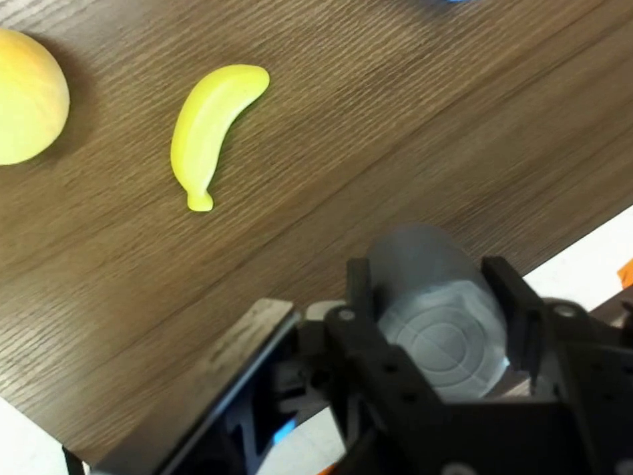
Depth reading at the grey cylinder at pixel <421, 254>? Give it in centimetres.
Its depth is about 16.5 centimeters.

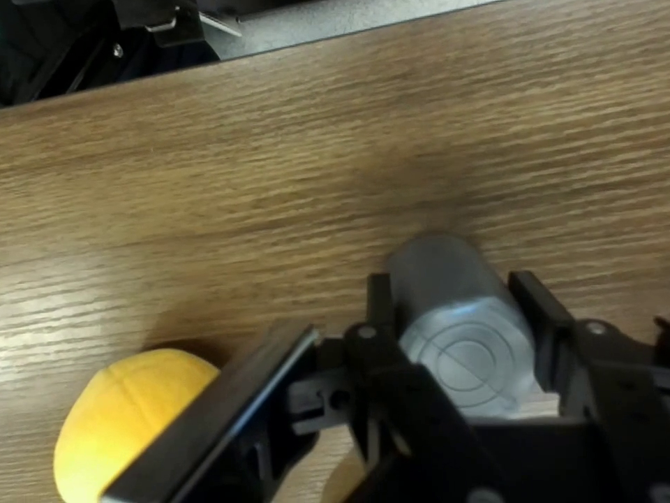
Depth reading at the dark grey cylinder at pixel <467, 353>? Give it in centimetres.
Its depth is about 14.0 centimeters.

